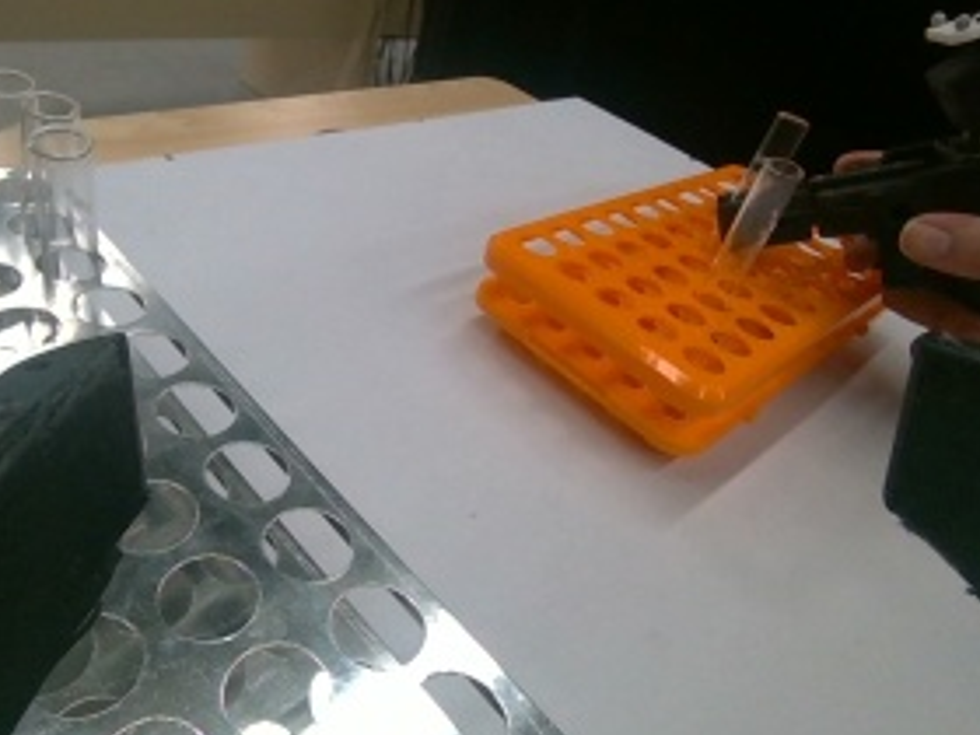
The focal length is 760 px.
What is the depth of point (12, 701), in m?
0.07
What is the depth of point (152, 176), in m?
0.41
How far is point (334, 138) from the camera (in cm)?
50.4
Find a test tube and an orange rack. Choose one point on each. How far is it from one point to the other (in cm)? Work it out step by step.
Test tube: pixel (775, 180), depth ≈ 33.5 cm
Orange rack: pixel (677, 337), depth ≈ 30.6 cm
Gap across the image ≈ 8.8 cm
Depth gap = 33.5 - 30.6 = 2.9 cm
Total distance = sqrt(gap across the image^2 + depth gap^2) = sqrt(8.8^2 + 2.9^2) = 9.3 cm
